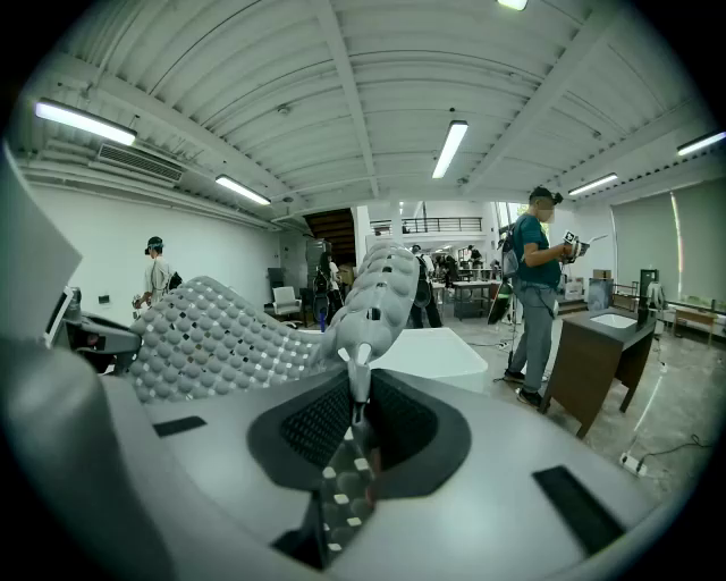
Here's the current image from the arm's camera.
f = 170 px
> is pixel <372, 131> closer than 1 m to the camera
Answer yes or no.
No.
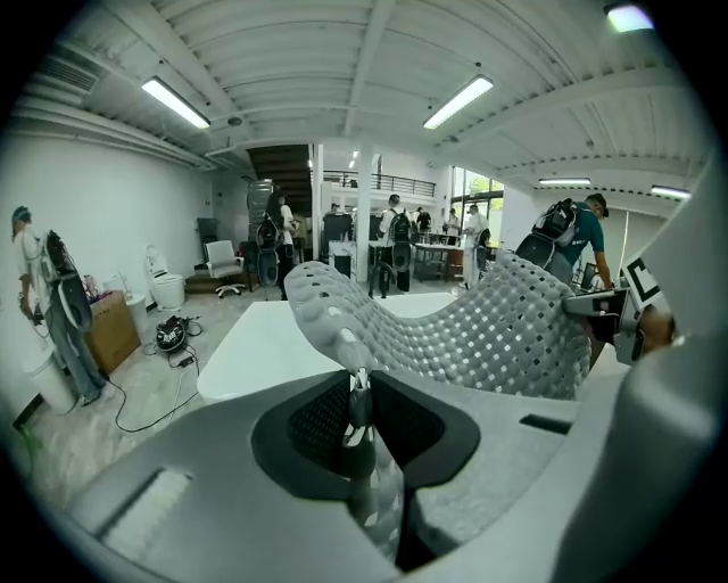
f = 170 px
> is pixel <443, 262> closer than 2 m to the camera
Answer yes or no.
No.
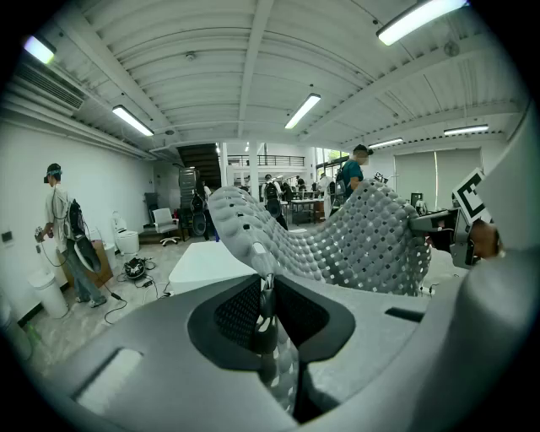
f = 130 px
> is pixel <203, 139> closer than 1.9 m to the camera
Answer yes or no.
No.
